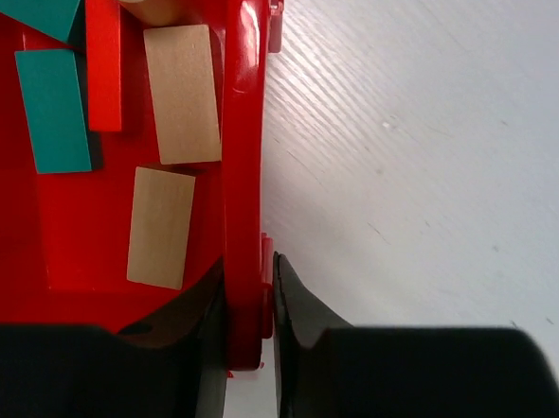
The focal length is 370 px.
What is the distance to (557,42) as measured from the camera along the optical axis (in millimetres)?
188

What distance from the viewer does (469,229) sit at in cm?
20.7

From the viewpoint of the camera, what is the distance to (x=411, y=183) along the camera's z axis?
19.9 cm

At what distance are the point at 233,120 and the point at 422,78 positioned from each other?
0.13m

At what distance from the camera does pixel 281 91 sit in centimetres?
18.4

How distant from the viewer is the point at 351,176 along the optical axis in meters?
0.20

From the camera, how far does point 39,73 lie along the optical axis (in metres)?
0.15

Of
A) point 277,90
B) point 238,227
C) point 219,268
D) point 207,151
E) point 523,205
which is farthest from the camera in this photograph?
point 523,205

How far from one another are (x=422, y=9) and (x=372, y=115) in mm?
54

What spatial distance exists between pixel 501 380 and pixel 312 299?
0.07 m

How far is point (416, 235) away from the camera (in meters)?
0.21

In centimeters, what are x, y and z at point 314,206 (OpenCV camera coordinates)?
(1.8, -0.1, 19.8)

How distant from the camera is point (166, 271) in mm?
160

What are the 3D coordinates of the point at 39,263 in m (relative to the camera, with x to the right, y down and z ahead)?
(-0.116, 0.026, 0.174)

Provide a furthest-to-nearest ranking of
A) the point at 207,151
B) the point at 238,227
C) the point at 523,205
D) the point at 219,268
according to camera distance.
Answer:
the point at 523,205 > the point at 207,151 > the point at 219,268 > the point at 238,227

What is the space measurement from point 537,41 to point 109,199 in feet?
0.73

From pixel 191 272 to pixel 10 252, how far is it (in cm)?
7.8

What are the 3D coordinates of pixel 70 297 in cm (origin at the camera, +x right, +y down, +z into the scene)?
(-10.4, 4.4, 17.9)

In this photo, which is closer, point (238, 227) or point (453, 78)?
point (238, 227)

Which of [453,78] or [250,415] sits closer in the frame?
[453,78]

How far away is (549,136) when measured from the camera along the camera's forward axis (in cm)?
19.8

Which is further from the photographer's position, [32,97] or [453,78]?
[453,78]

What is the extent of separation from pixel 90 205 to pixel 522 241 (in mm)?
233
